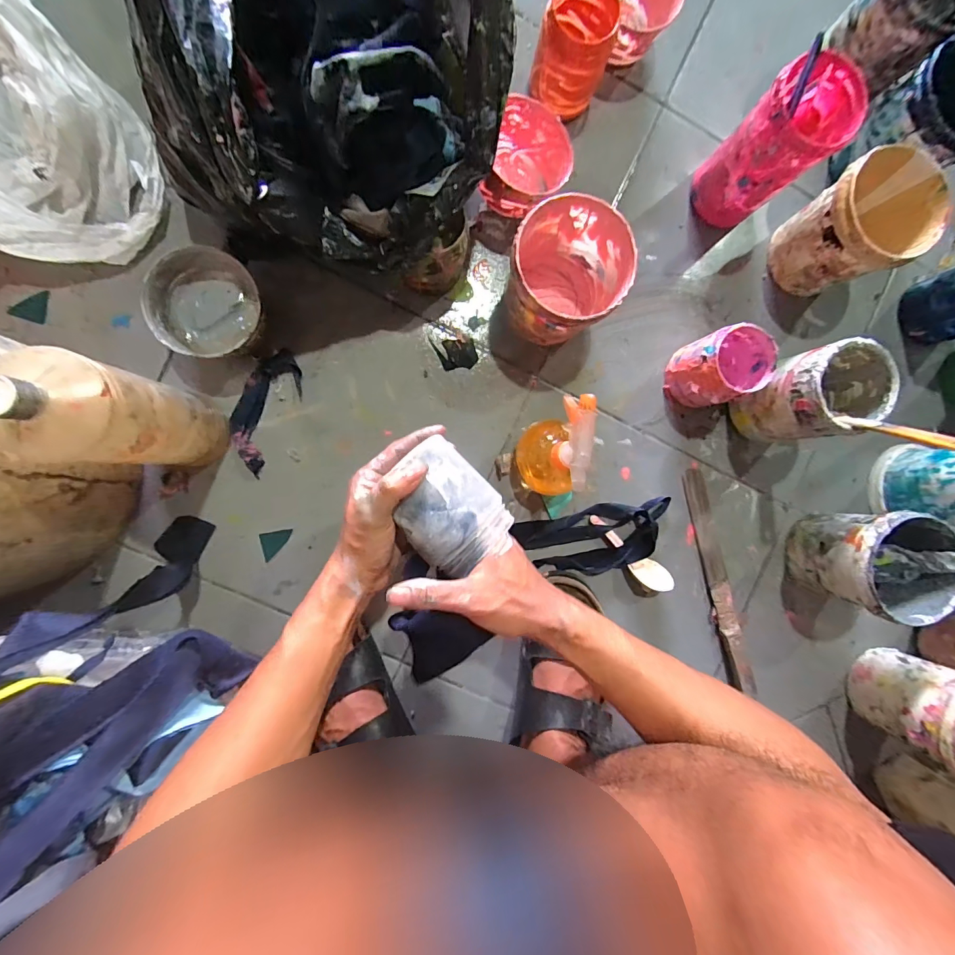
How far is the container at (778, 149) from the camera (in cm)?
49.7
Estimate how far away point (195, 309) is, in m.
0.439
